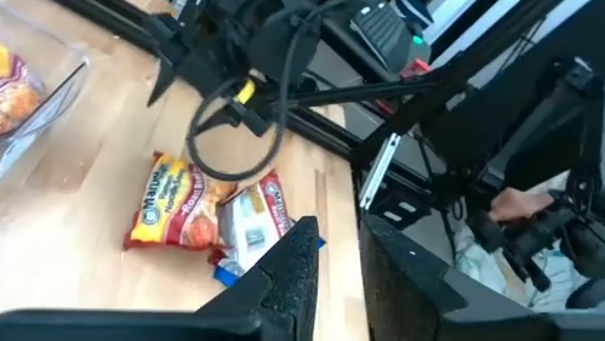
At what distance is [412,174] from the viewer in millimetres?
898

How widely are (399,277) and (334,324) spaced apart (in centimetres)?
50.4

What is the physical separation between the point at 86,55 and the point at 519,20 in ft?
2.118

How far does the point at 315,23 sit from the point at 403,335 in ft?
1.114

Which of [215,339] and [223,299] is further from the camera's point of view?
[223,299]

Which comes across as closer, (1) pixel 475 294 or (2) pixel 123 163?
(1) pixel 475 294

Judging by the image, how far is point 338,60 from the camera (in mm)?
1071

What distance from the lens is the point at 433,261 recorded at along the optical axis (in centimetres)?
7.8

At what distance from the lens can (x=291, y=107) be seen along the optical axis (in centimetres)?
72.1

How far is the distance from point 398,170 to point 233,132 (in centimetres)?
40.7

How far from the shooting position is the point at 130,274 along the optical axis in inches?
16.20

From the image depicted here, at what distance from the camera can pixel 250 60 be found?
37.6cm

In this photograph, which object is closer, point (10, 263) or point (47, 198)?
point (10, 263)

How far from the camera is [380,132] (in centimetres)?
77.4

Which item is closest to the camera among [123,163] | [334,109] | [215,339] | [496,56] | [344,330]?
[215,339]

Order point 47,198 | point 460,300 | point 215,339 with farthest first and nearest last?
point 47,198, point 460,300, point 215,339

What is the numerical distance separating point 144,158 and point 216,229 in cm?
15.1

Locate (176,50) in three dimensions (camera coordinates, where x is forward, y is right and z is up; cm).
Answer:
(43.0, -14.0, 13.3)

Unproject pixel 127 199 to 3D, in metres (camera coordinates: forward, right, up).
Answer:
(0.461, -0.206, -0.034)

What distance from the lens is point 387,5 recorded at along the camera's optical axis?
1400 mm

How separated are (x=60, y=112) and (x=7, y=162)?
0.089 m

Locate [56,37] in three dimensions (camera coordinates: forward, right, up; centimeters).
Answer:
(53.6, -34.3, 18.6)

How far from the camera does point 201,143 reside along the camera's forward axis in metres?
0.588
